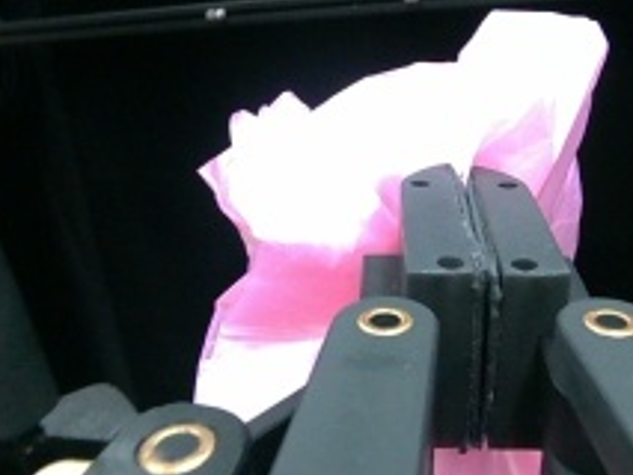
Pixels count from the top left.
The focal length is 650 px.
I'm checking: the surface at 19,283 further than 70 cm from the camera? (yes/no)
Yes
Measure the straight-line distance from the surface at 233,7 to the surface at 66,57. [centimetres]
39.0 cm
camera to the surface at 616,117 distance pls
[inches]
38.7 in
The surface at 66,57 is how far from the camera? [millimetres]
1249 mm
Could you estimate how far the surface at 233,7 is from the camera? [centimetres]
103.9 cm
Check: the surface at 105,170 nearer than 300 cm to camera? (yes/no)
Yes
